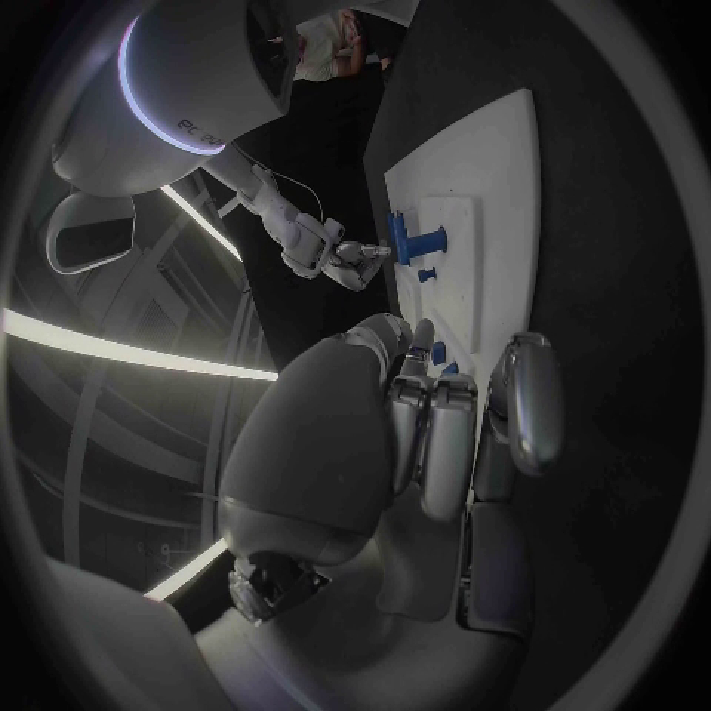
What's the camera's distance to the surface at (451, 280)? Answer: 0.17 metres
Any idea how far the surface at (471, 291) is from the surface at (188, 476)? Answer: 3.14 metres
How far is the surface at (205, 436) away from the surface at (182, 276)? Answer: 2.03 metres
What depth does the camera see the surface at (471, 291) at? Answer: 0.14 metres
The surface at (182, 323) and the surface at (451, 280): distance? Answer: 3.54 metres
